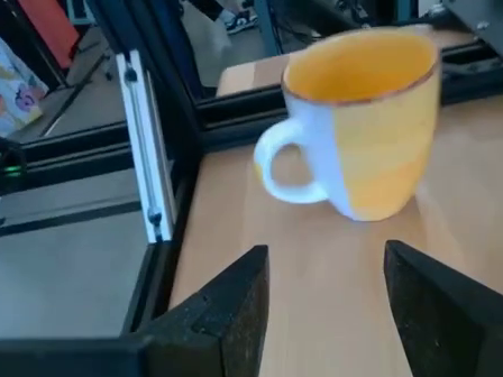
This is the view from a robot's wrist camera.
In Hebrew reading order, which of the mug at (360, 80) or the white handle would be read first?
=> the mug
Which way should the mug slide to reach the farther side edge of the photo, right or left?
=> left
